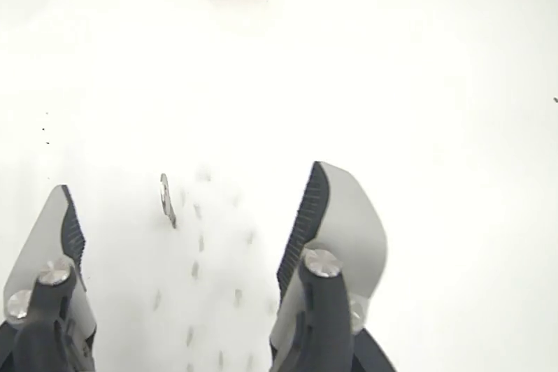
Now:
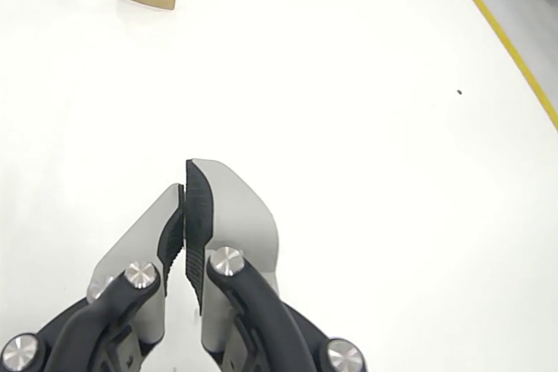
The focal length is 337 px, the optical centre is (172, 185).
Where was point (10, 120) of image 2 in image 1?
[105, 109]
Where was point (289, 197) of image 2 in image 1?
[397, 205]
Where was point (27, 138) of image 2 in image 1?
[123, 129]
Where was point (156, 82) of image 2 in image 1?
[254, 74]
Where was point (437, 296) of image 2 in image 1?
[542, 315]
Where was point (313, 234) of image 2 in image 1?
[423, 246]
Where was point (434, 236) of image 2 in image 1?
[540, 253]
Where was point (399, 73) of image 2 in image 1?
[502, 76]
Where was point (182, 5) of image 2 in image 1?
out of view
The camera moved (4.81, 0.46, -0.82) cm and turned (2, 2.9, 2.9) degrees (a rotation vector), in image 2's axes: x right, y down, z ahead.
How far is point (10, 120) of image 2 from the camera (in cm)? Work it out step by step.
Same point in image 1: (105, 109)
Lens distortion: small
Without the rotation = (105, 109) rotated by (-2, -2.9, -2.9) degrees = (84, 124)
Shift in x = 84 - 10 = 74 px
Pixels from centre = 84 - 172 = -88 px
Depth = (focal length * move right - pixels from centre * move ahead) / shift = (337 * 4.81 - (-88) * (-0.82)) / 74 = (1620.97 - 72.16) / 74 = 1548.81 / 74 = 20.9 cm
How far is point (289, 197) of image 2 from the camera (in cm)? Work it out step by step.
Same point in image 1: (397, 205)
Lens distortion: small
Without the rotation = (397, 205) rotated by (-2, -2.9, -2.9) degrees = (375, 205)
Shift in x = 375 - 289 = 86 px
Pixels from centre = 375 - 172 = 203 px
Depth = (focal length * move right - pixels from centre * move ahead) / shift = (337 * 4.81 - 203 * (-0.82)) / 86 = (1620.97 - (-166.46)) / 86 = 1787.43 / 86 = 20.8 cm
